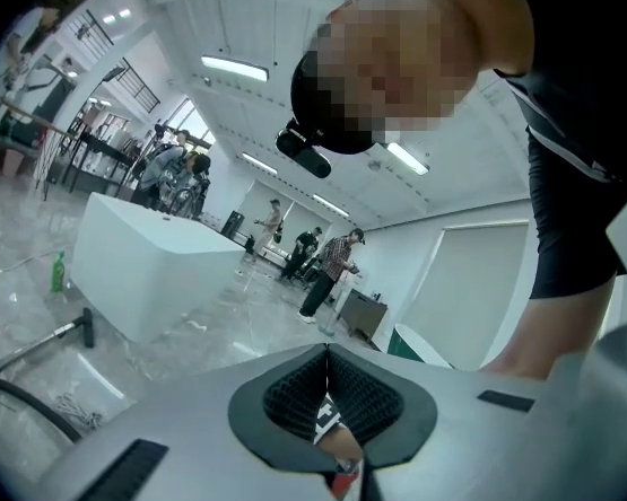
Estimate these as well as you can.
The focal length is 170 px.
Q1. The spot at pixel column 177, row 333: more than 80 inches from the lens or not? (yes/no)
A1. No.

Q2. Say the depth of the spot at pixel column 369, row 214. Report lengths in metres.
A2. 4.685 metres.

